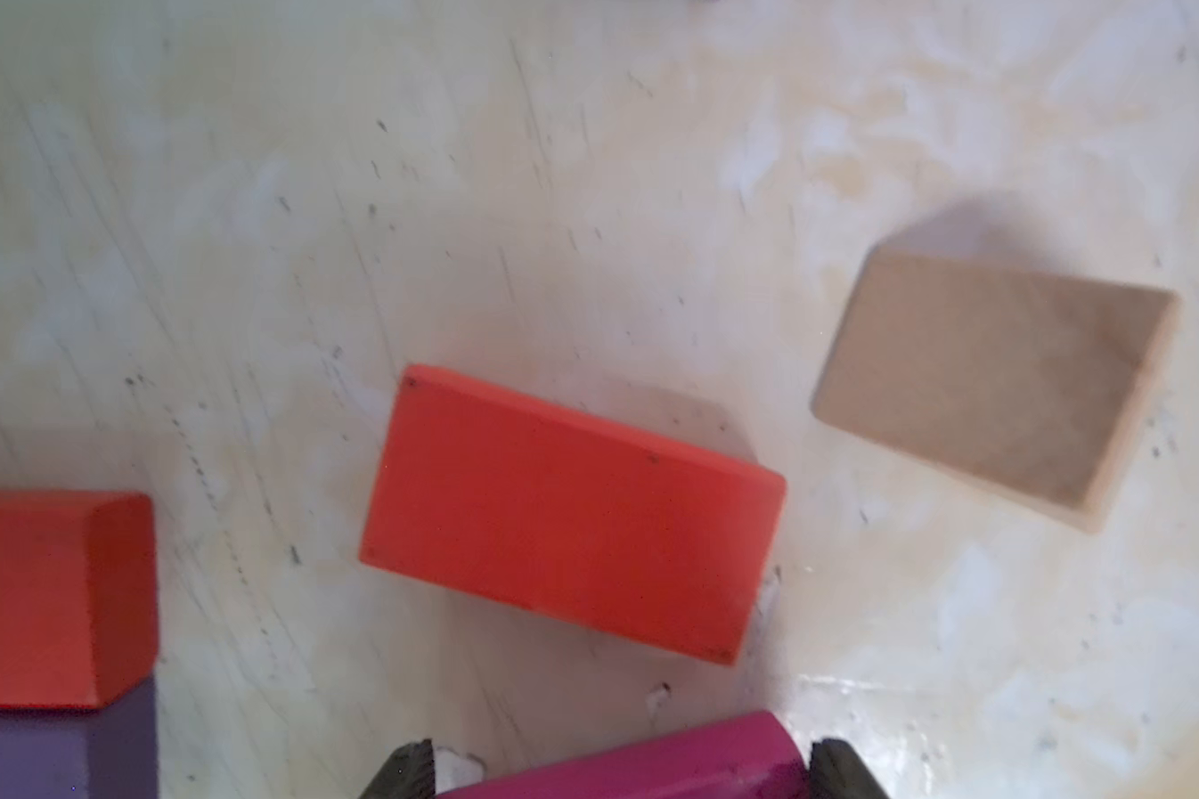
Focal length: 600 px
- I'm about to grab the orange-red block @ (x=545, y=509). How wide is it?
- 2.9 cm.
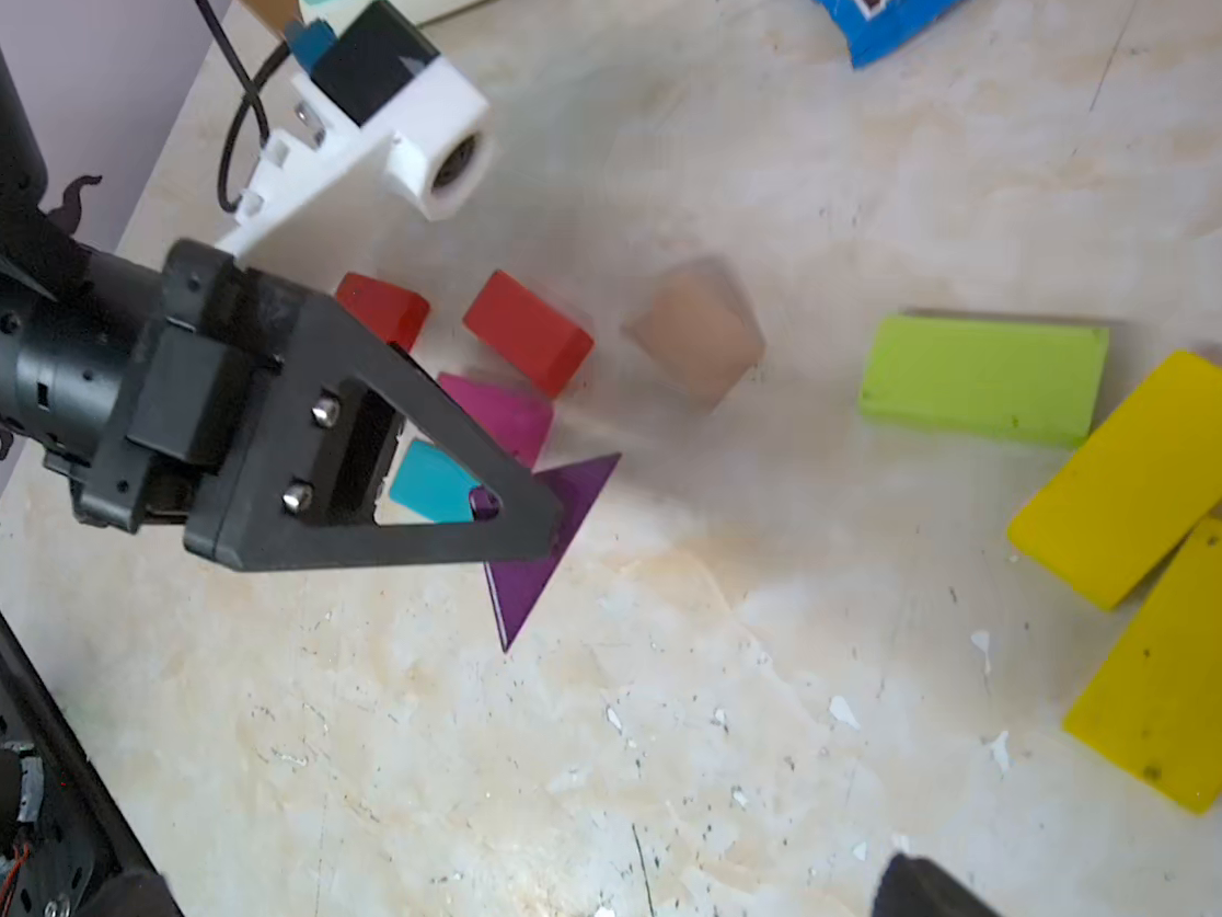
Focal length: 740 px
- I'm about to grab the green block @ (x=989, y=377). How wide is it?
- 3.3 cm.
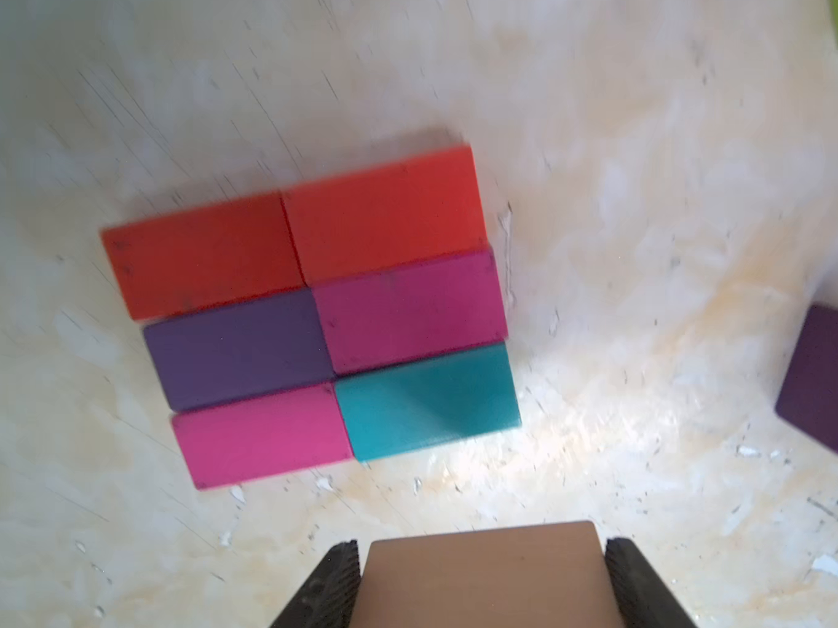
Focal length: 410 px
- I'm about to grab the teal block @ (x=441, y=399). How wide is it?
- 2.9 cm.
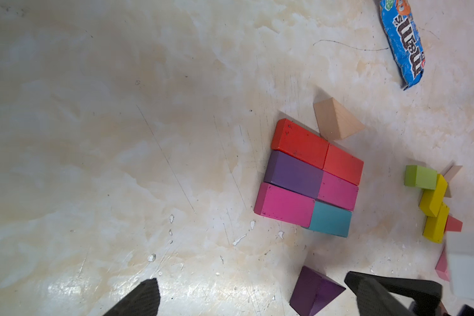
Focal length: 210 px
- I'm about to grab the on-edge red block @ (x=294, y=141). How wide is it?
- 2.9 cm.
